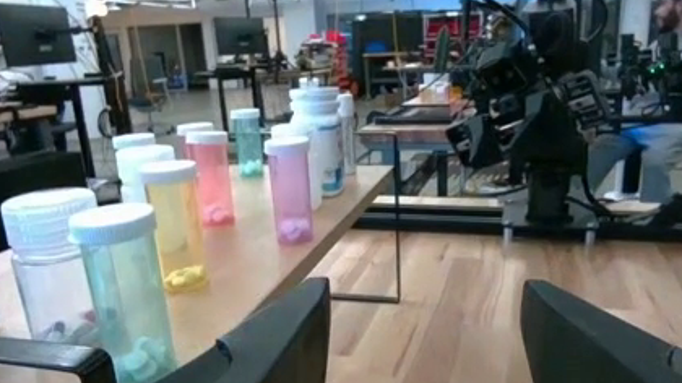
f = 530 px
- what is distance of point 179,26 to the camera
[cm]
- Around 454.7cm.
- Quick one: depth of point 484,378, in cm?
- 40.7cm from the camera.
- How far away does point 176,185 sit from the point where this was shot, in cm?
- I'd say 25.4cm.
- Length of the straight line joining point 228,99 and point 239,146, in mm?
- The distance is about 4164mm.
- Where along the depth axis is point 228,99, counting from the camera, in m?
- I'd estimate 4.531m.
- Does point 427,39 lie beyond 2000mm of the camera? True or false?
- true
